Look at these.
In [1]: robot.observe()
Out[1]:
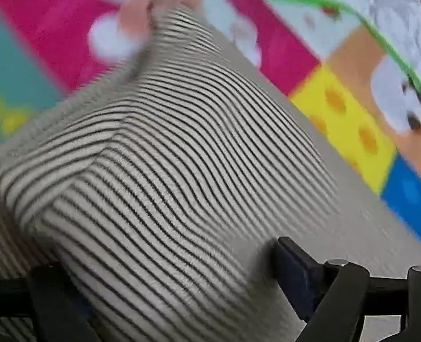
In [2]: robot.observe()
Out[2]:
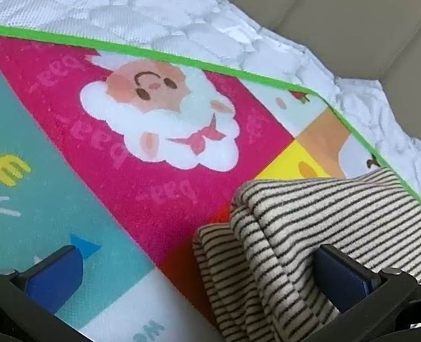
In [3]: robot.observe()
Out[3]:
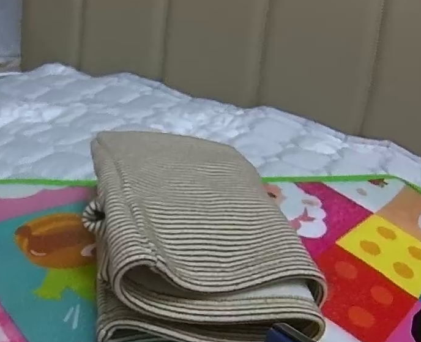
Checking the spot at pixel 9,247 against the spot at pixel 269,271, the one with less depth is the spot at pixel 269,271.
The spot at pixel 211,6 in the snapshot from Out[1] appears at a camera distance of 26.9 centimetres.
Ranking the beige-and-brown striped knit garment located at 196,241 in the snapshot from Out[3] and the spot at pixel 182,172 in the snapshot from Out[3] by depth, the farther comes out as the spot at pixel 182,172 in the snapshot from Out[3].
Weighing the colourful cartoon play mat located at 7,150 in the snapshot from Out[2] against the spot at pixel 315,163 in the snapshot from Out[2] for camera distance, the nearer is the colourful cartoon play mat located at 7,150 in the snapshot from Out[2].
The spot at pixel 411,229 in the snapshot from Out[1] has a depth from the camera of 26.7 centimetres.
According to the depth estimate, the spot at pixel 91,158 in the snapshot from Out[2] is 19.4 centimetres from the camera.
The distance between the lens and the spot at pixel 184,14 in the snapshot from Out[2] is 40.6 centimetres.
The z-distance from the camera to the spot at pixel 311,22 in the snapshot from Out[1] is 32.1 centimetres.
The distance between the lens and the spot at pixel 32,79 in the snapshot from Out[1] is 18.3 centimetres.
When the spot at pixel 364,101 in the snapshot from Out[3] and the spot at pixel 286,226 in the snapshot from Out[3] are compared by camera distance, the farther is the spot at pixel 364,101 in the snapshot from Out[3].
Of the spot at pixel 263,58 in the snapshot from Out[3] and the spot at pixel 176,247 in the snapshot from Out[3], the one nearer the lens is the spot at pixel 176,247 in the snapshot from Out[3].
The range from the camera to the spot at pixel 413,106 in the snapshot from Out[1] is 34.4 centimetres.
